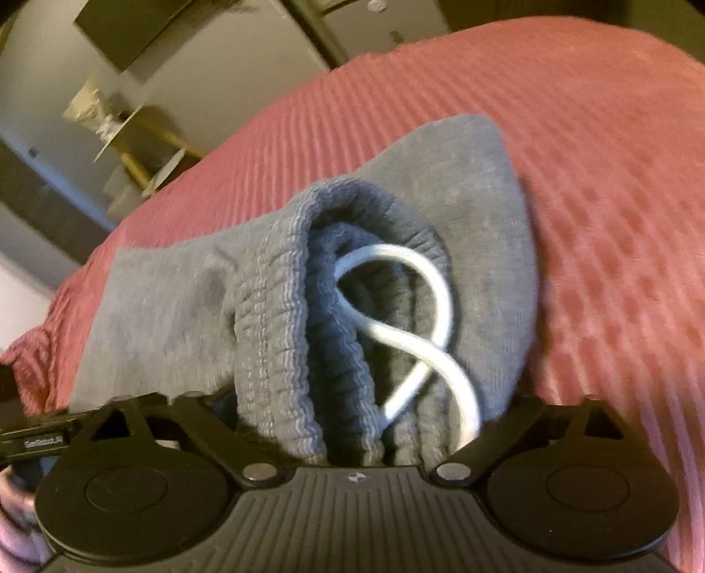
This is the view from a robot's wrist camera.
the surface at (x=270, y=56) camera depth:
1328 mm
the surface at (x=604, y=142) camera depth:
140 mm
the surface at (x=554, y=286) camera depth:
128 mm
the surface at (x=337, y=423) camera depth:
91 mm
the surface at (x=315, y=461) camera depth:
71 mm
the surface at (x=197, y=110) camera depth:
1571 mm
